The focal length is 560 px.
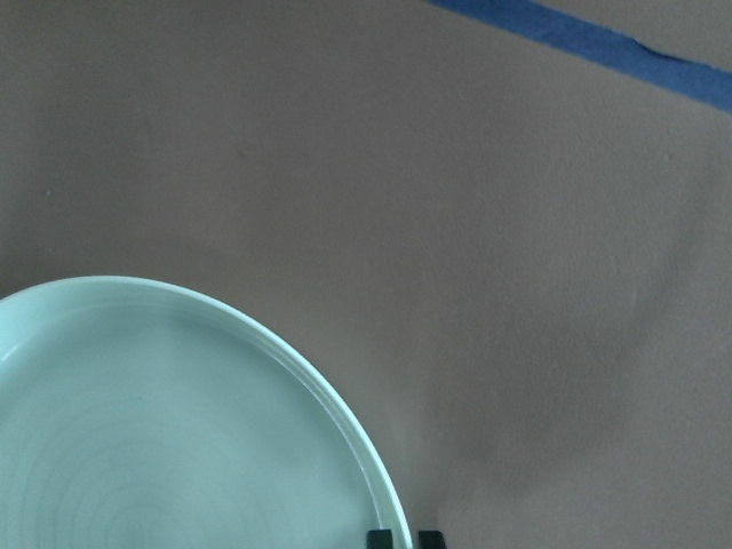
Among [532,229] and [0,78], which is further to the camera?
[0,78]

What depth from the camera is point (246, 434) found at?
178 mm

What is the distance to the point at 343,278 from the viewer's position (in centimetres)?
17.3

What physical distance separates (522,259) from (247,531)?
12.3 centimetres

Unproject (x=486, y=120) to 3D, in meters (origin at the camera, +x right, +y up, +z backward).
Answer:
(0.021, 0.045, -0.163)

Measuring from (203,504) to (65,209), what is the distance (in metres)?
0.109

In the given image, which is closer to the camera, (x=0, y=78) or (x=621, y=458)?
(x=621, y=458)

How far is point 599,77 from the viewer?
157 millimetres

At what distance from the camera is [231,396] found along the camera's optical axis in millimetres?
178

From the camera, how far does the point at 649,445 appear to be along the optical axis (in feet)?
0.523

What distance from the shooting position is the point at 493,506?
6.60 inches

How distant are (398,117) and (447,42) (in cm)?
2.6

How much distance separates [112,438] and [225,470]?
0.134 feet

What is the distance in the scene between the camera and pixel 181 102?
0.180 metres

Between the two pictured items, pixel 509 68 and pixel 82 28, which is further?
pixel 82 28

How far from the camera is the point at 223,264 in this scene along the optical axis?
0.590ft

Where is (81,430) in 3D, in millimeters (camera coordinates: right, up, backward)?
(-111, -52, -186)

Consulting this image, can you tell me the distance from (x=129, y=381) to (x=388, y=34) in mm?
137

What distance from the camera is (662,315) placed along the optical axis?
0.157m

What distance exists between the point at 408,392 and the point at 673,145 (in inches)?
4.09

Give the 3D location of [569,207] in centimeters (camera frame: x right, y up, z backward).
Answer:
(4.4, 1.9, -16.0)
